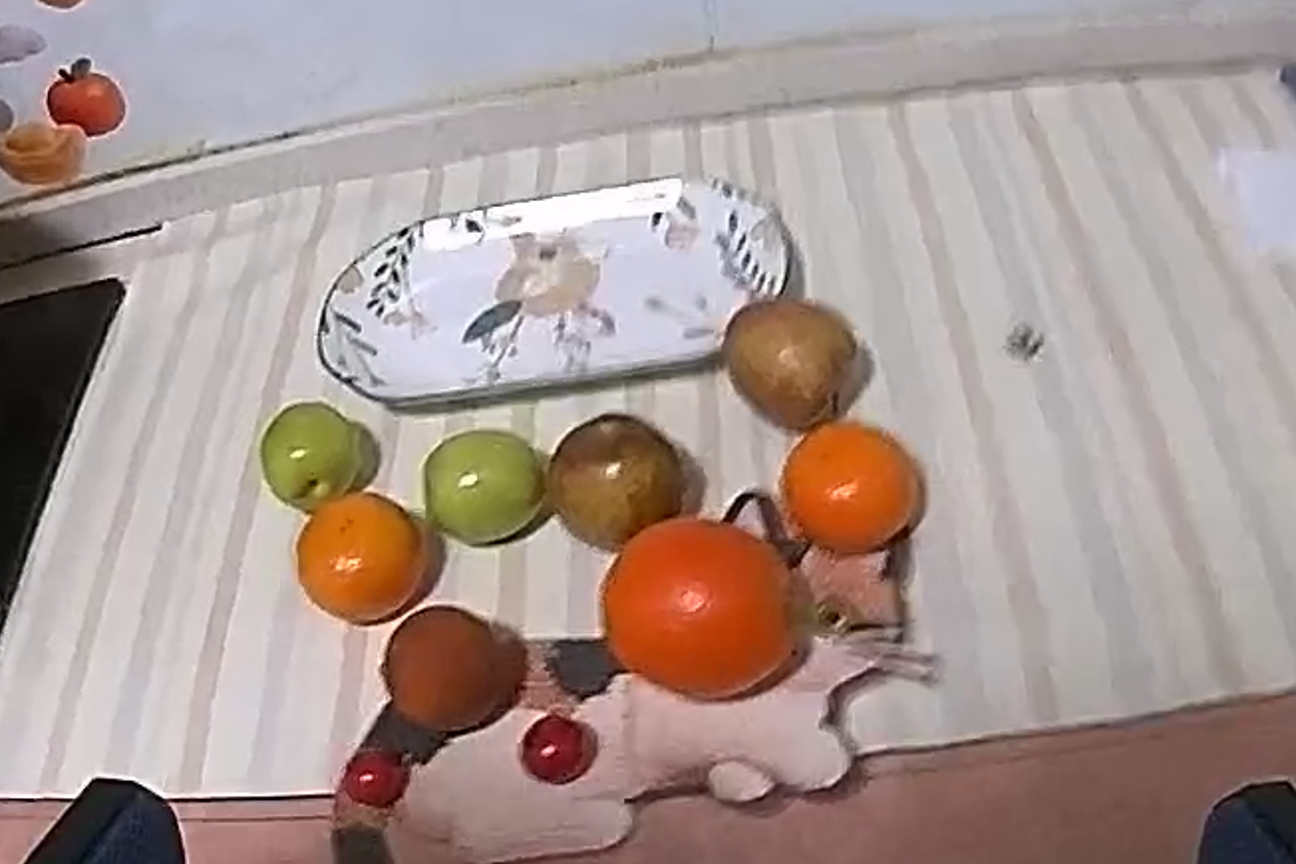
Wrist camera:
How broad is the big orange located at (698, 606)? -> 3.1 in
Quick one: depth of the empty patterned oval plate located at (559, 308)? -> 27.7 in
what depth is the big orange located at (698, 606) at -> 19.5 in
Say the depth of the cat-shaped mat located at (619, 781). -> 20.1 in
